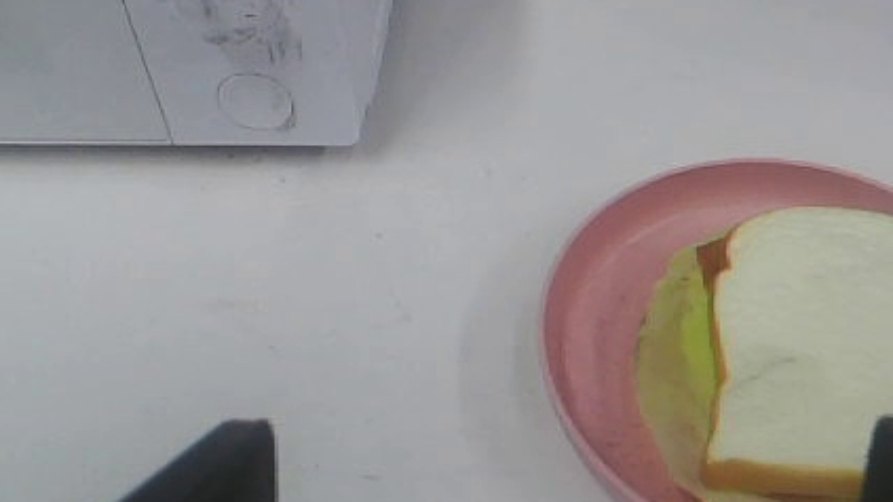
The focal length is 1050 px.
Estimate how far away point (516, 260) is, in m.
0.502
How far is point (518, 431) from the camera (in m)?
0.438
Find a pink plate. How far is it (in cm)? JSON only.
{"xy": [606, 271], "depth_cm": 48.2}
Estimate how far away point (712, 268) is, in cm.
44.4
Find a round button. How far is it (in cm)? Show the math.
Position in the image: (256, 102)
Edge pixels: (218, 102), (292, 102)
Size in pixels = 292 - 218 = 74 px
True size: about 3.5 cm
Depth = focal length * true size / size in pixels = 1050 * 3.5 / 74 = 49.7 cm
